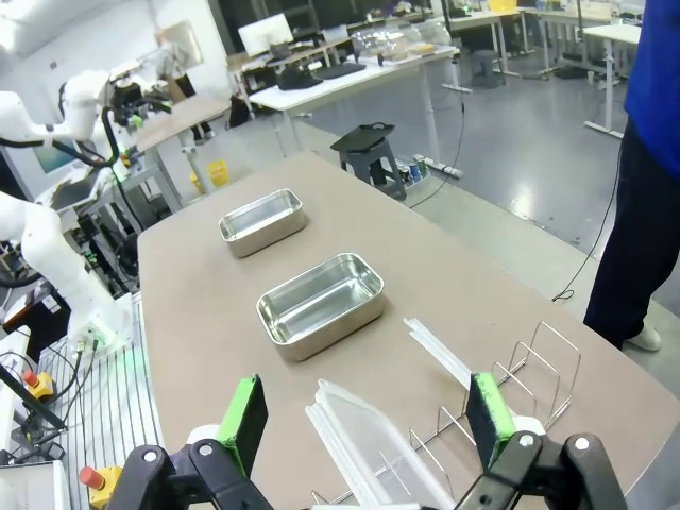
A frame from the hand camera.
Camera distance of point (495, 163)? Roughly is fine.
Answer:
2.6 meters.
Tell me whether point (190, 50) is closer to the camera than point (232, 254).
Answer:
Nope.
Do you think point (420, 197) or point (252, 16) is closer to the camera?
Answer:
Point (420, 197).
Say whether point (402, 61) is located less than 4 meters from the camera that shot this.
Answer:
Yep.
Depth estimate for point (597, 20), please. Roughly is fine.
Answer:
2.5 meters.
